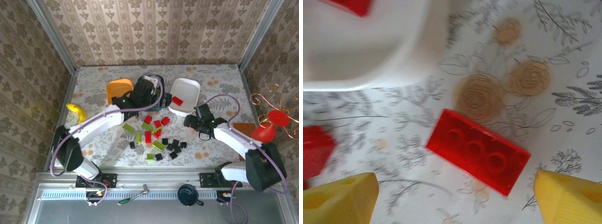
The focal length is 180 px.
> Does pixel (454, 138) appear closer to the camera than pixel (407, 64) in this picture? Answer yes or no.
No
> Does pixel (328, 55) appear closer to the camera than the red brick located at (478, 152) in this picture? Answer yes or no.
No
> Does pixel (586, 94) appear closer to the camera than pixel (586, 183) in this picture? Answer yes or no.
No
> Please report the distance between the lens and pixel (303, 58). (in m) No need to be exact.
It's about 0.17 m away.
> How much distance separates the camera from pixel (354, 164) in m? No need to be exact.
I'd estimate 0.17 m.
